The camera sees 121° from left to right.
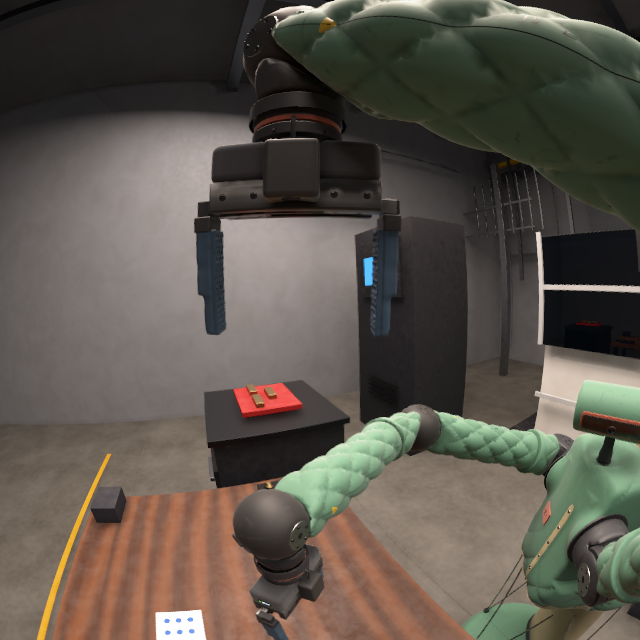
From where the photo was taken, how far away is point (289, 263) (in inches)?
160.72

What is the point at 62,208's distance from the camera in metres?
2.81

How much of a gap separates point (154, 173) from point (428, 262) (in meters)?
3.54

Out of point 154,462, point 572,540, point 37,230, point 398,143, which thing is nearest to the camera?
point 572,540

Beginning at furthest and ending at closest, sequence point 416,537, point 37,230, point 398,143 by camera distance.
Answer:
point 398,143 → point 37,230 → point 416,537

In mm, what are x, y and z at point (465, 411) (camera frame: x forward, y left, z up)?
(3463, -1869, -1175)

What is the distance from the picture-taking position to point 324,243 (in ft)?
13.95

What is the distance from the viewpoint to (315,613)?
1.565ft

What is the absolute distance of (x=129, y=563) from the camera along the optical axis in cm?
55.3

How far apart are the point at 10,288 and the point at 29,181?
1.52 meters

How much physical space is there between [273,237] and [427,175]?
316.9 centimetres

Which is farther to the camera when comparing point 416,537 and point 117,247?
point 117,247

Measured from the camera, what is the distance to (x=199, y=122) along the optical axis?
11.162 feet

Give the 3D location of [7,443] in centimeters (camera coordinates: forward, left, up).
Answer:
(210.9, 394.8, -156.0)

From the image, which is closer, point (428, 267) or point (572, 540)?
point (572, 540)

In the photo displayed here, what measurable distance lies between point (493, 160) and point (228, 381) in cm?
696.8

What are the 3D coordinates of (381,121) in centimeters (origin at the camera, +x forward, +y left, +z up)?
(446.9, -108.3, 349.7)

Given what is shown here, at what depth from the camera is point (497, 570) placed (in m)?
1.10

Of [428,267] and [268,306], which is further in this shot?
[268,306]

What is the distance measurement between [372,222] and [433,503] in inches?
154.68

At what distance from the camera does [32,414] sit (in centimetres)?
276.8

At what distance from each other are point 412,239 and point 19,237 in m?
4.91

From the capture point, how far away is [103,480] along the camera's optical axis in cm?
201.9
